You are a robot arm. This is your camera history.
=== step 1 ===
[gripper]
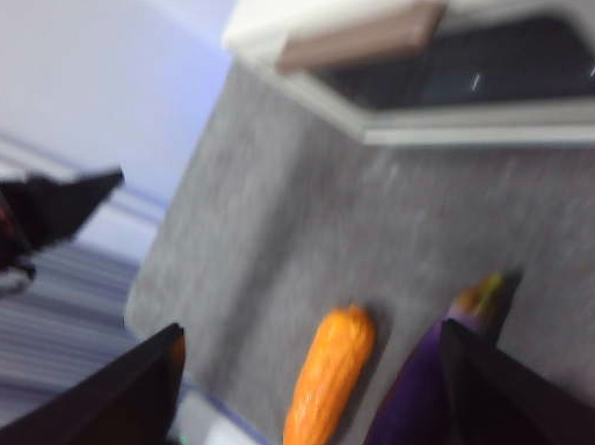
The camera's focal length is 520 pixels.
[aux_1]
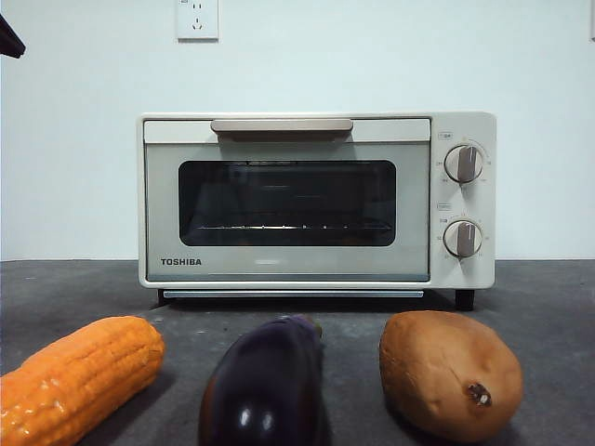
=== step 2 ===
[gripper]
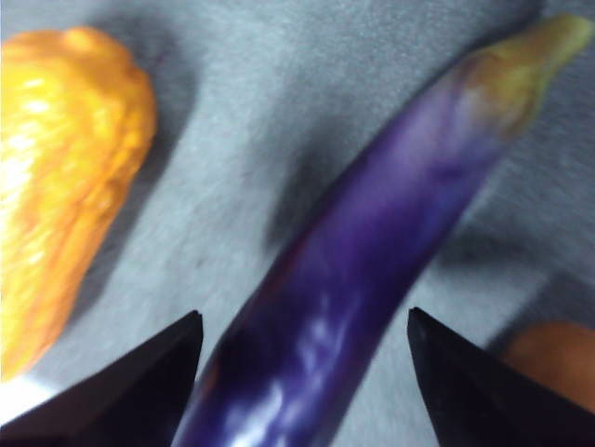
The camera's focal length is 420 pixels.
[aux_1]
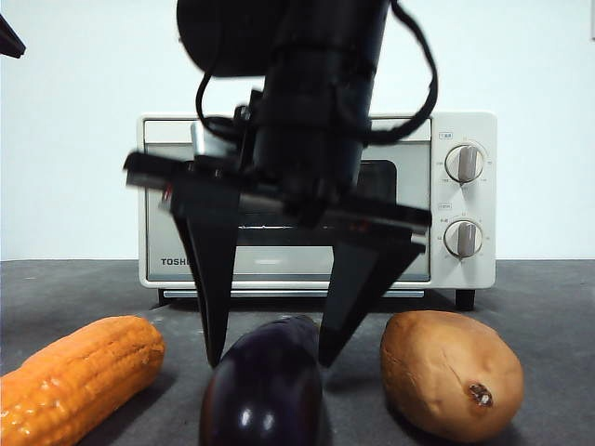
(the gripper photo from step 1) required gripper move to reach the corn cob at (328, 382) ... Right: 0.5 inches, down: 8.2 inches, forward: 9.4 inches
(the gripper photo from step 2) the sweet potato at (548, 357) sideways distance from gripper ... Right: 2.7 inches
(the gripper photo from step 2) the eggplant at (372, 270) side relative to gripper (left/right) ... Right
